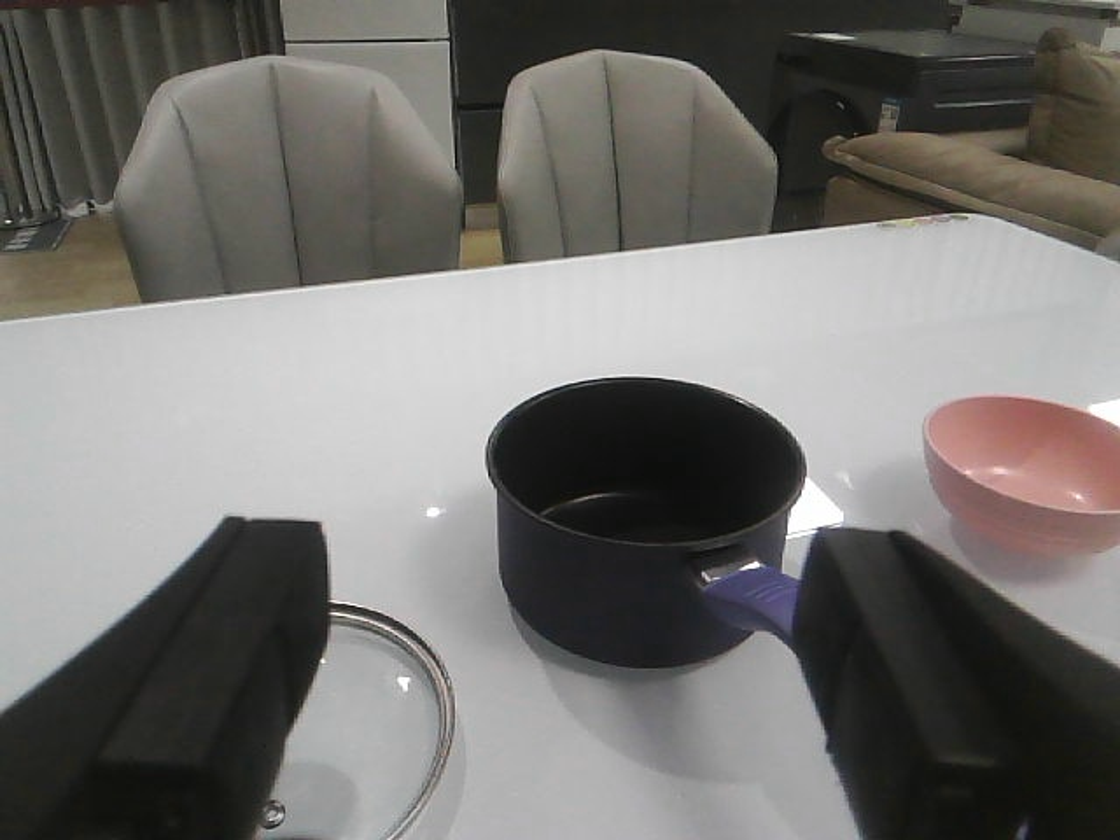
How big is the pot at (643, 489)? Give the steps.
Real size ≈ 14.4 cm
Opposite edges: (497, 522), (786, 522)
Apparent size = 786 − 497 = 289 px
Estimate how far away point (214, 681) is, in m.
0.078
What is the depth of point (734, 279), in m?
0.931
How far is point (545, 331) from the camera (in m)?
0.811
